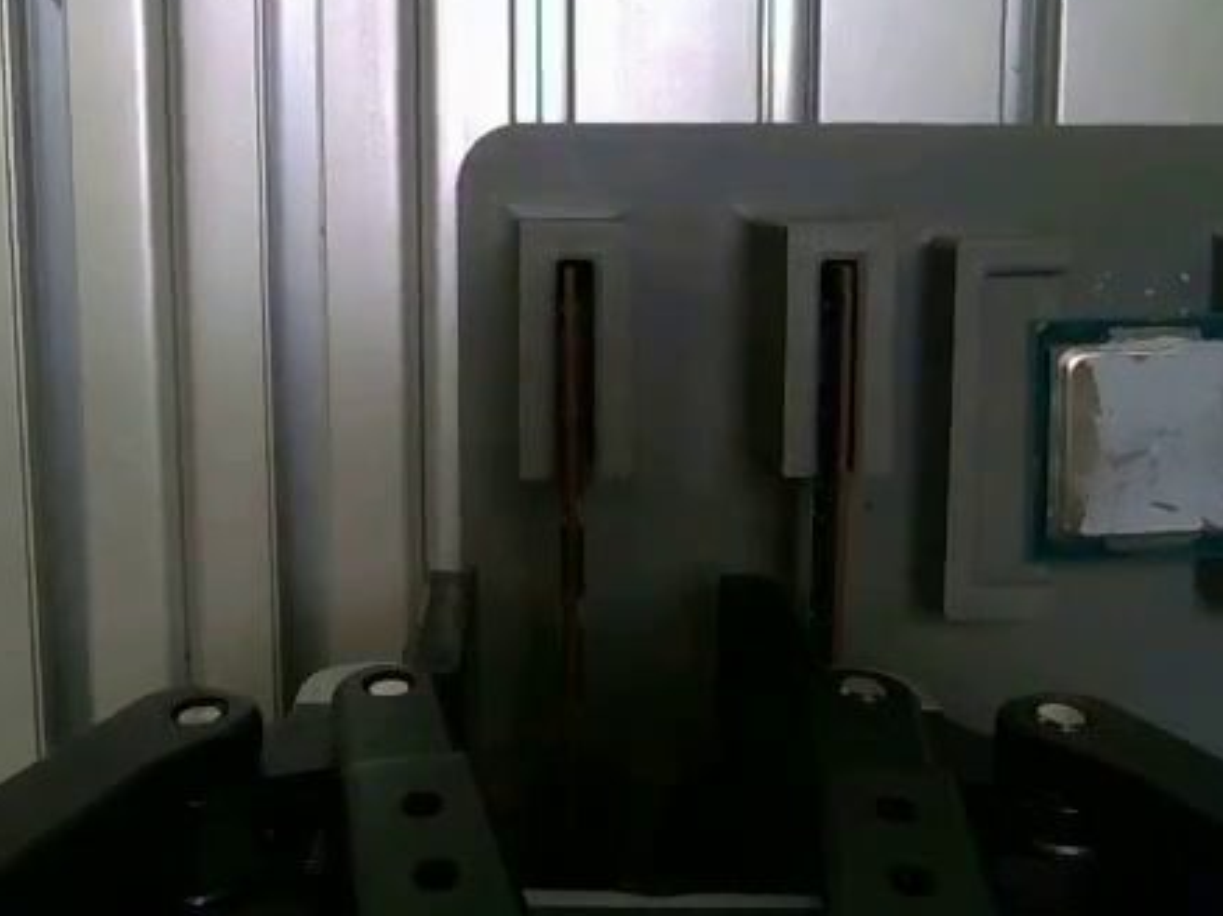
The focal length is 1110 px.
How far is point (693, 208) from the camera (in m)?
0.17
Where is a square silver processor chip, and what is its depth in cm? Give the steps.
Pixel: (1154, 420)
Edges: (1152, 541), (1158, 329)
Size in the image = √((1158 - 1152)² + (541 - 329)²) = 212 px
Real size ≈ 3.2 cm
Distance from the camera = focal length · real size / size in the image = 1110 · 3.2 / 212 = 16.8 cm
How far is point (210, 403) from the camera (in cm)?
17.8
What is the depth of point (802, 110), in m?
0.17
